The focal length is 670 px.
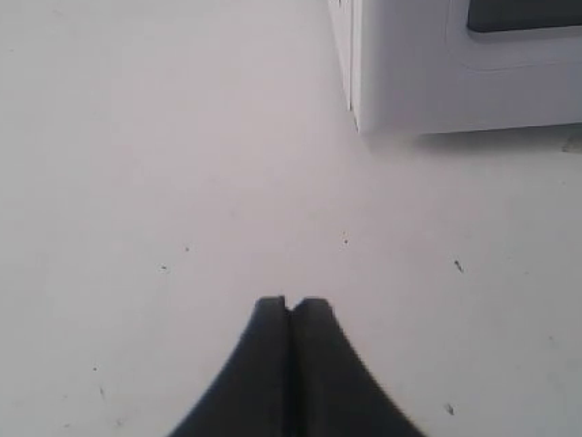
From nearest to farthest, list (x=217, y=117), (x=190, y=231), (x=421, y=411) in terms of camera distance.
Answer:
(x=421, y=411), (x=190, y=231), (x=217, y=117)

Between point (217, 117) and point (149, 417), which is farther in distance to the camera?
point (217, 117)

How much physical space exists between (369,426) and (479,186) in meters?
0.302

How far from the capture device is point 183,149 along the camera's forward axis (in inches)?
15.83

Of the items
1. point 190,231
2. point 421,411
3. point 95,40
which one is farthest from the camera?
point 95,40

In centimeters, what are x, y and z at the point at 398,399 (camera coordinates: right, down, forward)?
(4.2, 7.0, 26.8)

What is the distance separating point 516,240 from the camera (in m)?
0.332

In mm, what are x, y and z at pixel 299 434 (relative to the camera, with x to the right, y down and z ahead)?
(1, 30, 95)

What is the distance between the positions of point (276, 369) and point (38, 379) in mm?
221

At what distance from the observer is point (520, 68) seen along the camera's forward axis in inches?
13.08

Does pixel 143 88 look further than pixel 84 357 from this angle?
Yes

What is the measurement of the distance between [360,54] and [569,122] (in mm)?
124

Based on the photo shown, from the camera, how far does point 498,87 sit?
0.340 m

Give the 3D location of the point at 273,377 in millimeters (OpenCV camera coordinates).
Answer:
(-2, 21, 90)

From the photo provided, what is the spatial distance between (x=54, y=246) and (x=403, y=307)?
0.177m

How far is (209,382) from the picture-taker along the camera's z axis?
10.96 inches

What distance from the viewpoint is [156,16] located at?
0.545 metres

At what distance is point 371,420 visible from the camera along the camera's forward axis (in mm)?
81

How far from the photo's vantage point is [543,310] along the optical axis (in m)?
0.299

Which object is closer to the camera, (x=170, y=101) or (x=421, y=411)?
(x=421, y=411)

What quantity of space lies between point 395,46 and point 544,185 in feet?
0.387

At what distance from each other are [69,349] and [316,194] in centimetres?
14.8

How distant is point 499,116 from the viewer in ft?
1.162
